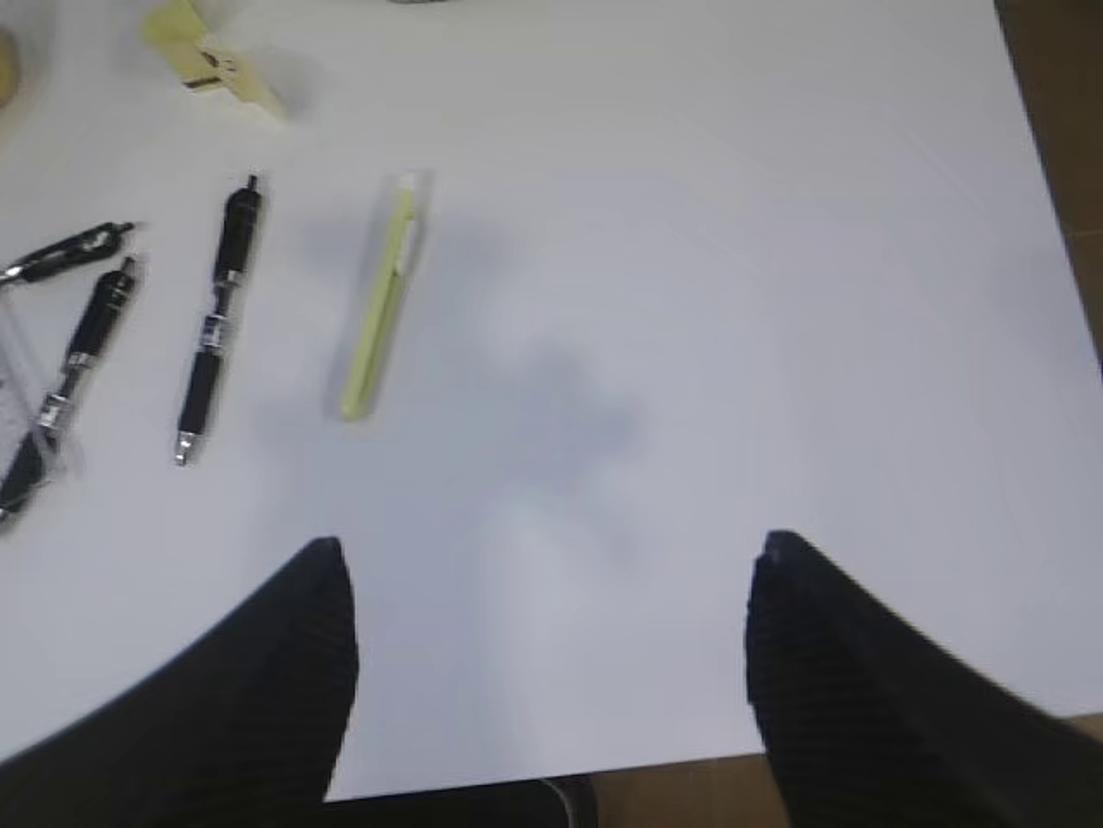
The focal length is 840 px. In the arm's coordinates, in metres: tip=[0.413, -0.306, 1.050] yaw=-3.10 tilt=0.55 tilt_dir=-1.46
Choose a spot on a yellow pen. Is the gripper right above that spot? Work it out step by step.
Yellow pen: at (404, 232)
Going straight down, the gripper lands at: (559, 504)
Offset right in the image ≈ -0.075 m
Offset up in the image ≈ 0.131 m
Image right, in the arm's axes = (cos(yaw), sin(yaw)) = (cos(-3.10), sin(-3.10)) = (-0.999, -0.042)
Image up, in the arm's axes = (-sin(yaw), cos(yaw)) = (0.042, -0.999)
Move = offset right × image right + offset up × image up = -0.075 × (-0.999, -0.042) + 0.131 × (0.042, -0.999) = (0.080, -0.128) m
New position = tip + move = (0.413, -0.306) + (0.080, -0.128) = (0.493, -0.434) m
Distance to move = √(0.080² + (-0.128)²) = 0.151 m
Lined up (within 0.02 m)? 0.151 ≥ 0.02, so no
